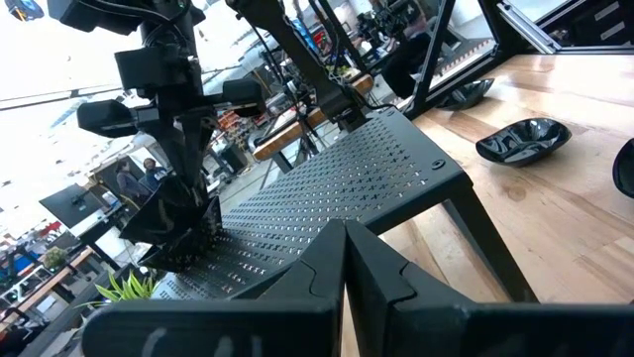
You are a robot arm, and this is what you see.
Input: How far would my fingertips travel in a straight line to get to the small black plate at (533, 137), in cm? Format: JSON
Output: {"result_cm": 36.0}
